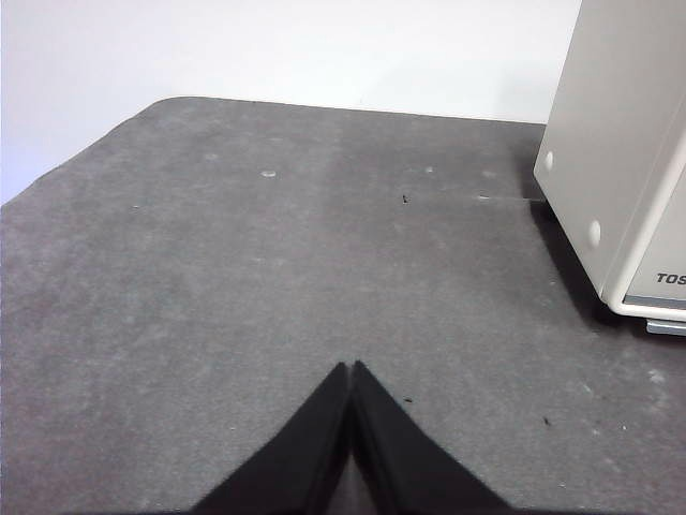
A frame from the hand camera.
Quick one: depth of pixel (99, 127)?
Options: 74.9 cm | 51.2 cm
74.9 cm
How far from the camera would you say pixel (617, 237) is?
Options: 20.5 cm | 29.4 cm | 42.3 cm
29.4 cm
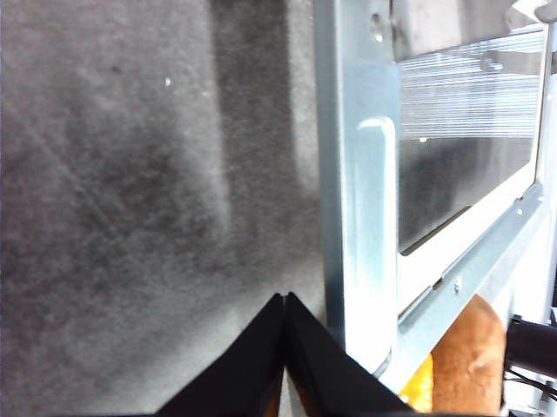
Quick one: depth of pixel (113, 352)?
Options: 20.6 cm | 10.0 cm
10.0 cm
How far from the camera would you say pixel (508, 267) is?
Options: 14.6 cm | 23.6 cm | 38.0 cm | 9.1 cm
38.0 cm
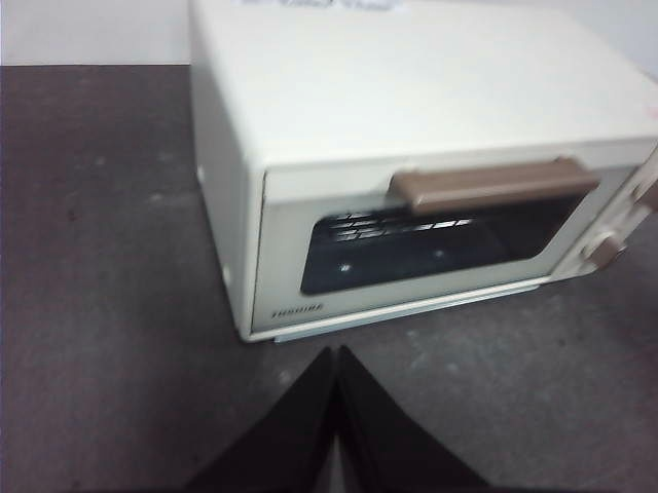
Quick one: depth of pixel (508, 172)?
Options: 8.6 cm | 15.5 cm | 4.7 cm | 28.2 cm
28.2 cm
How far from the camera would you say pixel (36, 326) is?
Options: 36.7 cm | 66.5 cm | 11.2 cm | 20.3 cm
36.7 cm
